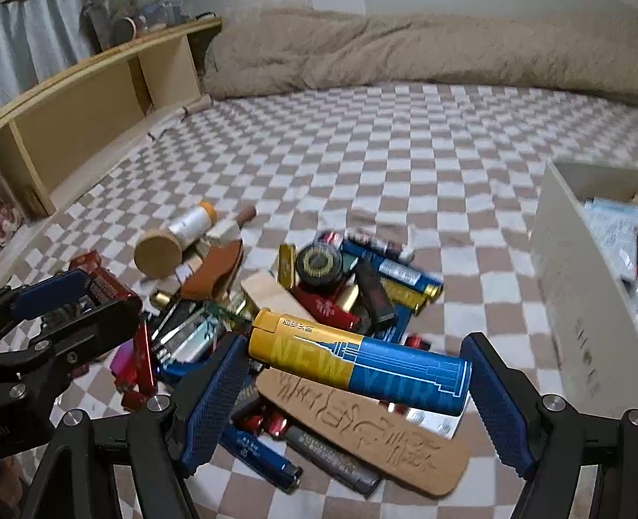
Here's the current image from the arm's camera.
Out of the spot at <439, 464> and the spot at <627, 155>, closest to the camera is the spot at <439, 464>.
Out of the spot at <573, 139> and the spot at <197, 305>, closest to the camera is the spot at <197, 305>.
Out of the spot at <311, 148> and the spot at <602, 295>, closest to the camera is the spot at <602, 295>.
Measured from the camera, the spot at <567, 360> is 20 cm away.
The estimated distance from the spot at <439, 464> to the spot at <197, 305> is 28 cm.
